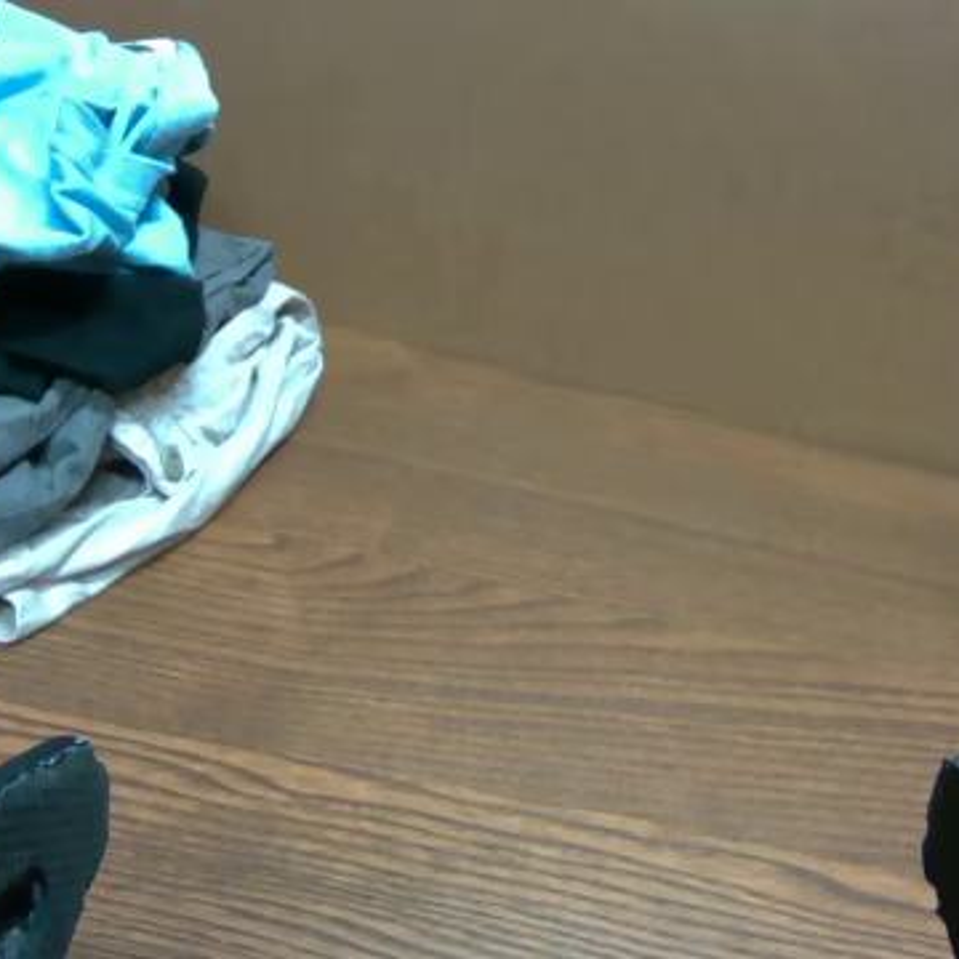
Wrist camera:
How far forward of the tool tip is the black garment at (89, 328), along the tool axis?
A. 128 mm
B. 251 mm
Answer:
B
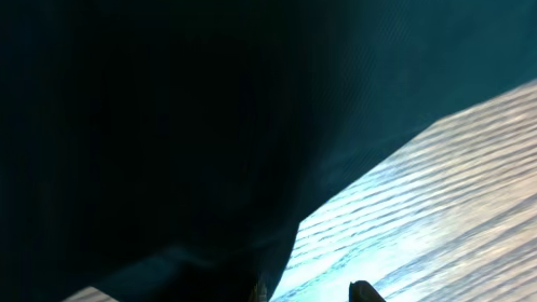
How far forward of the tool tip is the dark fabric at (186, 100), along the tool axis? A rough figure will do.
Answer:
19 mm.
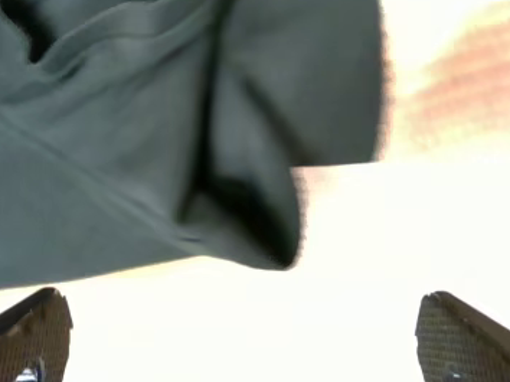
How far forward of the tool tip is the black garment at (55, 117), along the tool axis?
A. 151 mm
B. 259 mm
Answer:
A
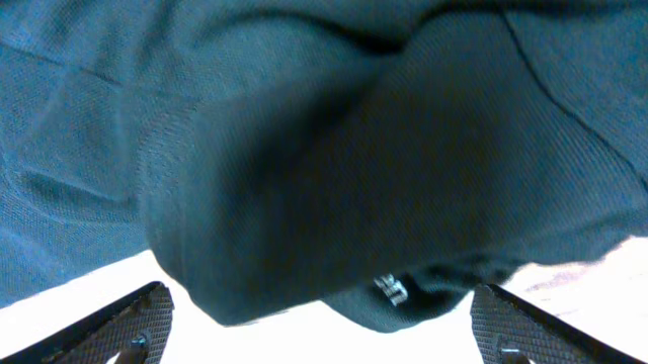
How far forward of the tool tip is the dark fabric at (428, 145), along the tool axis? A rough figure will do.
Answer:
9 mm.
